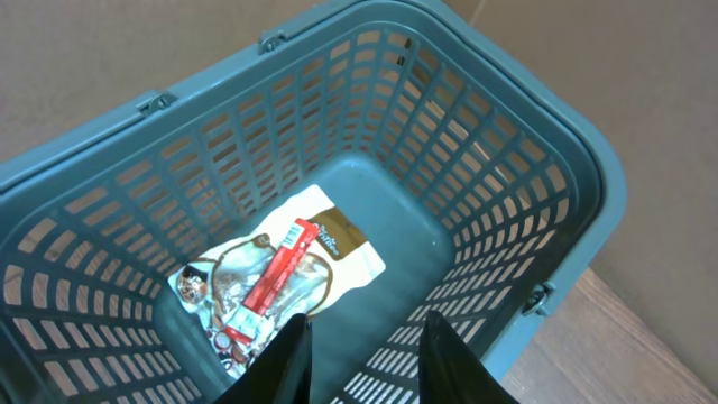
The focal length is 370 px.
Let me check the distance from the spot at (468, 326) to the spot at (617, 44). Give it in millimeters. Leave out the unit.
367
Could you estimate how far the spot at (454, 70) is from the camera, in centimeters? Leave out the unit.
35.5
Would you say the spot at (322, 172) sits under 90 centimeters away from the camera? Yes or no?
Yes
